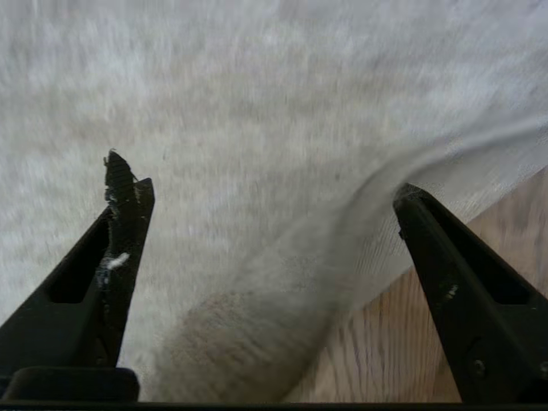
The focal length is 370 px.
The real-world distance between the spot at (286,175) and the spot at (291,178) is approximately 0.5 cm.
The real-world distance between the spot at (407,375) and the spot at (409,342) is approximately 3.7 cm.
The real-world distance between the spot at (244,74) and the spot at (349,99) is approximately 8.9 cm.
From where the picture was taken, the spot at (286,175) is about 32.9 cm away.
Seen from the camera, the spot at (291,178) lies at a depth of 32.9 cm.
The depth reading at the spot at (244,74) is 30.8 cm.
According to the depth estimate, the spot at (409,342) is 36.9 cm from the camera.
